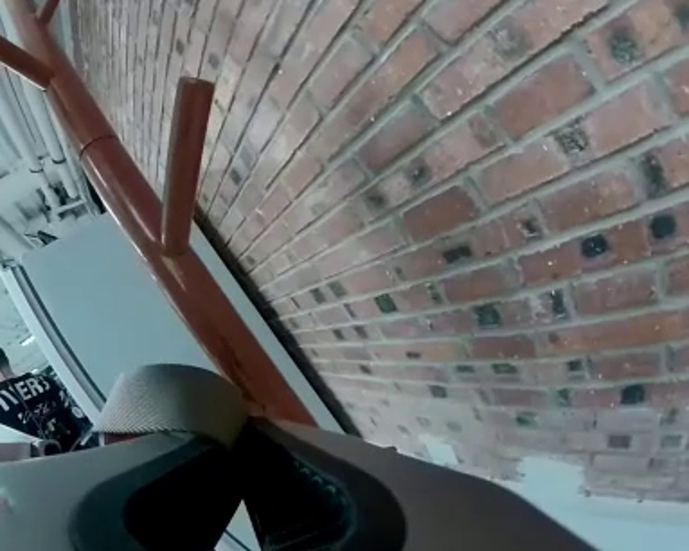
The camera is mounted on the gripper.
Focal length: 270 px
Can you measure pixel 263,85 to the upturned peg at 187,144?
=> ~394 millimeters.
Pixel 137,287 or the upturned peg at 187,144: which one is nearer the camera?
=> The upturned peg at 187,144.
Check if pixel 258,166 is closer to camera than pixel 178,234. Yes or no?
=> No.
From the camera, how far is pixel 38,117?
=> ~733 millimeters.
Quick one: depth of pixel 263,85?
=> ~406 millimeters.
